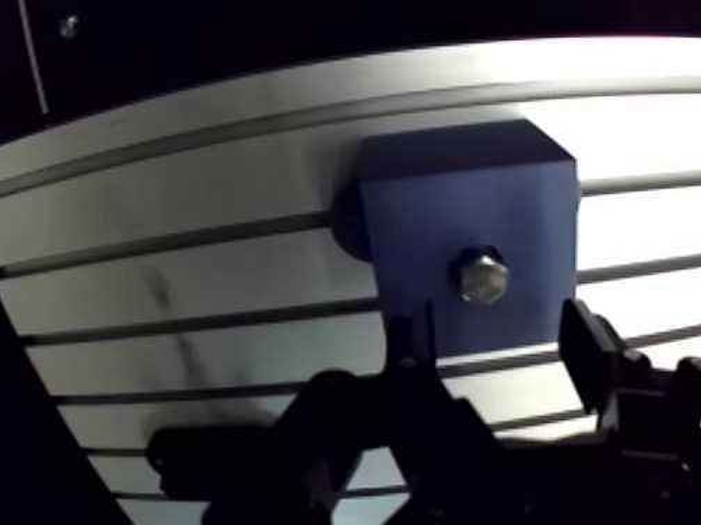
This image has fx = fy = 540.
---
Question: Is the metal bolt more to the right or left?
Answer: right

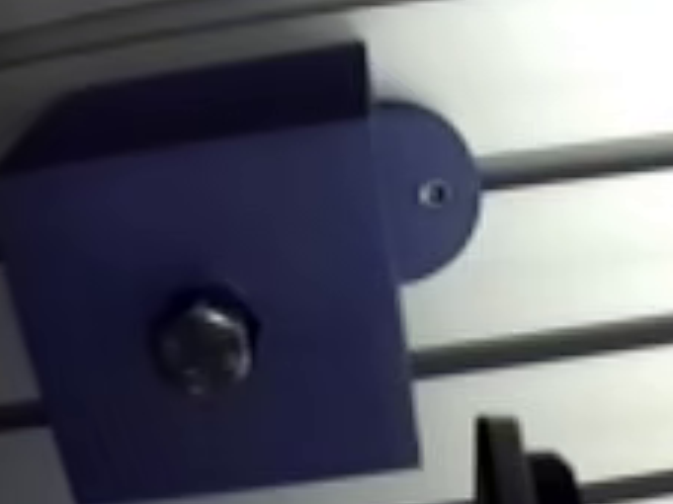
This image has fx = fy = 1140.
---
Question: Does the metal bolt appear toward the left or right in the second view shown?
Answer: left

